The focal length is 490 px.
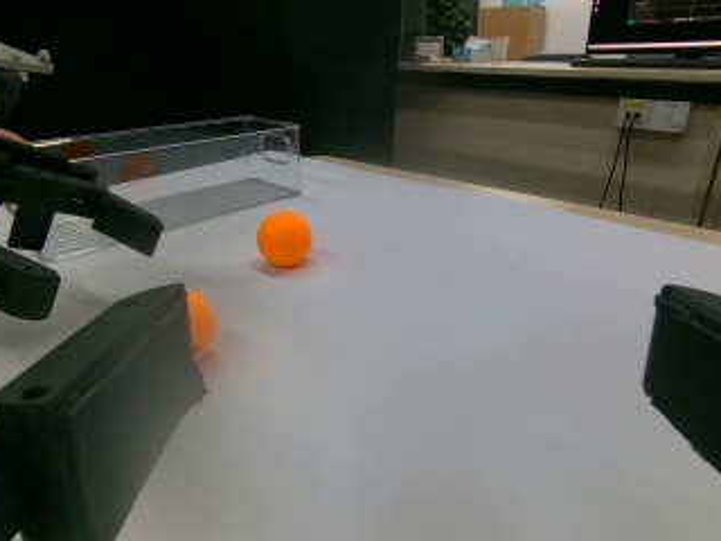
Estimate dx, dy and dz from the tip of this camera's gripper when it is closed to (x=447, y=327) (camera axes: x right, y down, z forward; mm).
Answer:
(38, 27, 168)

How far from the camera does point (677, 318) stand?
0.073 m

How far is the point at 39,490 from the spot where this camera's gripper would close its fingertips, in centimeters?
7.6

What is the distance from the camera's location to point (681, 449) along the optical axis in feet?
0.631

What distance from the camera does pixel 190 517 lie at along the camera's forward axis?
172 mm

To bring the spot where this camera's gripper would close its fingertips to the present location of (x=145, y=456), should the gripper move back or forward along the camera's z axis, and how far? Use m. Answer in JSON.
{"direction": "back", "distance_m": 0.036}

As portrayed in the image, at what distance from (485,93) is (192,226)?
142.6 centimetres

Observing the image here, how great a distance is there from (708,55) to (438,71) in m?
0.853

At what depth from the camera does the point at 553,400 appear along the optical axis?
8.71 inches

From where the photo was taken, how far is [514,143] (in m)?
1.610

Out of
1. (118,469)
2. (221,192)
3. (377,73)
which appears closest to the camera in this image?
(118,469)

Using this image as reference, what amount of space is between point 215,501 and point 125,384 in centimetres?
13.0

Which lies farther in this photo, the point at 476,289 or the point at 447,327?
the point at 476,289

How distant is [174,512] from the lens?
0.175 m

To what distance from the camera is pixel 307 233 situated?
35.2 cm

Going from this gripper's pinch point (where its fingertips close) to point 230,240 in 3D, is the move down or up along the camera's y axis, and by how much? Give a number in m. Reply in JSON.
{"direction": "up", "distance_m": 0.032}

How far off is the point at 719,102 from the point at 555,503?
4.720ft

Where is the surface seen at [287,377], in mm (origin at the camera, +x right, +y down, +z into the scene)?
(-36, 53, 243)

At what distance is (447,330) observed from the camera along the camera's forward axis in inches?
10.91

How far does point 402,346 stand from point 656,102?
1.356 metres

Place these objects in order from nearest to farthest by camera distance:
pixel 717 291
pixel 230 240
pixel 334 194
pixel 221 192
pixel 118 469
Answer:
pixel 118 469 < pixel 717 291 < pixel 230 240 < pixel 221 192 < pixel 334 194

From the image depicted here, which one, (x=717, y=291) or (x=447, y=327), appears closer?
(x=447, y=327)

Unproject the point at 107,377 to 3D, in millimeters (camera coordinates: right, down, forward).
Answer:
(-34, 14, 66)

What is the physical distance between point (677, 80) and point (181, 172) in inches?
52.66

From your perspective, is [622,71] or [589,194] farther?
[589,194]

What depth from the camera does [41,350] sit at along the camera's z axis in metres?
0.268

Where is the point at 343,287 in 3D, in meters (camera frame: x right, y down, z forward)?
(-0.011, 0.011, 0.329)
